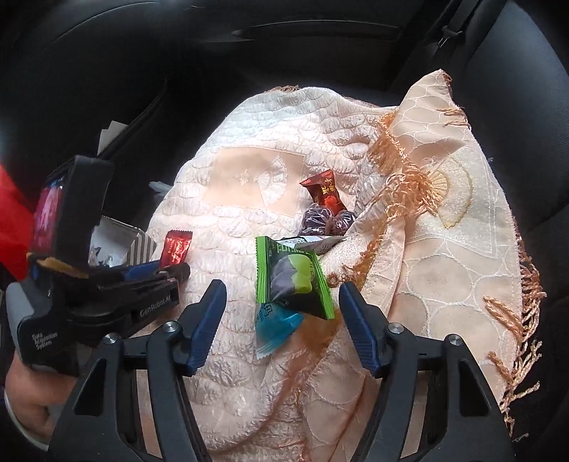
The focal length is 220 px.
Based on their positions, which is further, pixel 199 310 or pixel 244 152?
pixel 244 152

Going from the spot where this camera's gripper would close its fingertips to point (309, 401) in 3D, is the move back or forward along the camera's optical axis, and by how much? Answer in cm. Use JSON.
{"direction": "back", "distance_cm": 2.4}

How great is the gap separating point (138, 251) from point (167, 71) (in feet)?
1.742

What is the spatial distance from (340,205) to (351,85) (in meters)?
0.364

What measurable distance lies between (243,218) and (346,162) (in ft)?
0.557

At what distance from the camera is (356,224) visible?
198 millimetres

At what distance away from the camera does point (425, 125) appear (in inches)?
7.08

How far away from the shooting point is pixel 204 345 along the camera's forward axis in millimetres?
80

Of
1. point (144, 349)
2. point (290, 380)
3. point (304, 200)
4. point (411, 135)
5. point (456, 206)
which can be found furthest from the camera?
point (304, 200)

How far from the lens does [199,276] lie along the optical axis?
0.217m

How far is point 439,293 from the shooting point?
0.091m

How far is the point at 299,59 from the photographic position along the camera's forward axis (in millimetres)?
401

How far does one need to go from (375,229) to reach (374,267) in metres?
0.047

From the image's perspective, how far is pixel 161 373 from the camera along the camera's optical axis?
5.2cm

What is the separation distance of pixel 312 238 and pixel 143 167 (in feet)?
1.602

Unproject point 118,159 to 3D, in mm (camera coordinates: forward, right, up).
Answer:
(369, -365, 163)

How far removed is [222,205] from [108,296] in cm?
21.7

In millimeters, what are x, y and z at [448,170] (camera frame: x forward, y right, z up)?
(131, 132, 49)

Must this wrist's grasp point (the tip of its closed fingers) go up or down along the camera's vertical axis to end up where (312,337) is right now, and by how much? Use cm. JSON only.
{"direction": "down", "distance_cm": 4.4}

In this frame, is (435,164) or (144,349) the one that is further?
(435,164)

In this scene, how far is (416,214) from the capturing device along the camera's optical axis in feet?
0.442

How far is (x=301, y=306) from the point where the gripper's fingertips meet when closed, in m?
0.021

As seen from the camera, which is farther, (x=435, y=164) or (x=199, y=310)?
(x=435, y=164)

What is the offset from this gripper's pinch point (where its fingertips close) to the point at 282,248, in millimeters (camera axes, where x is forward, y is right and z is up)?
(26, 0, 25)

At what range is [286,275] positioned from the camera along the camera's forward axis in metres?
0.138

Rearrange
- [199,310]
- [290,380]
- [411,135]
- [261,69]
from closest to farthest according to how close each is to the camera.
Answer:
[199,310]
[290,380]
[411,135]
[261,69]

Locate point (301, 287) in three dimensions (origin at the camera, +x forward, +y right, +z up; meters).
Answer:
(0.134, 0.013, -0.035)
